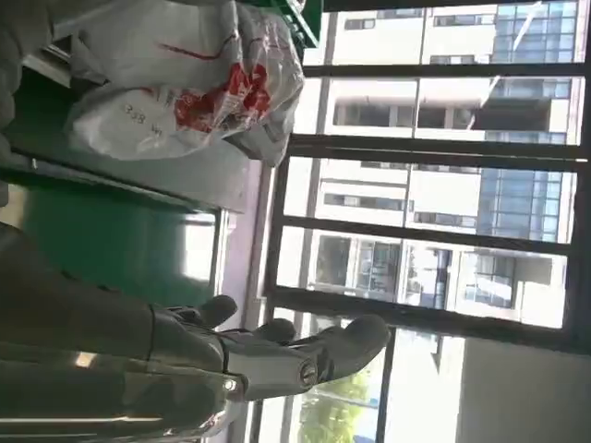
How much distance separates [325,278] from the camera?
330.4cm

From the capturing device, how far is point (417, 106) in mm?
3206

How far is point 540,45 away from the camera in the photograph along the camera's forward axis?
2.953 m

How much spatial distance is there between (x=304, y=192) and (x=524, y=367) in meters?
2.052

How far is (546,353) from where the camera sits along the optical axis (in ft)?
8.909

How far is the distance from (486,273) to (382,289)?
756 mm

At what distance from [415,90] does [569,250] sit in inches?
63.79

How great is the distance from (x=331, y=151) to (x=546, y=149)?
155.7 centimetres

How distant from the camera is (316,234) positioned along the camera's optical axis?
10.997ft

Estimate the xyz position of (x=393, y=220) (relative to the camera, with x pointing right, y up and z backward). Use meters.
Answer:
(0.774, 0.010, -3.193)

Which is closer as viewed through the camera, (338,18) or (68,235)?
(68,235)

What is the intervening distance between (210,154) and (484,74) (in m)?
2.964

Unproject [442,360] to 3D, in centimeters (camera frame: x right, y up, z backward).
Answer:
(108.2, -102.5, -296.1)

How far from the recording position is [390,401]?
3043 mm

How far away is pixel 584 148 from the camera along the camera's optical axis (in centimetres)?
282.3

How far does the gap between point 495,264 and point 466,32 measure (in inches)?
70.46

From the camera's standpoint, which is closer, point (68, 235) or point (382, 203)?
point (68, 235)

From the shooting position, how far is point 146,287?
683mm

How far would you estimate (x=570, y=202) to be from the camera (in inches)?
111.91

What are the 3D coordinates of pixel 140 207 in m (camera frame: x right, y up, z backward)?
(-0.255, 0.024, -0.650)
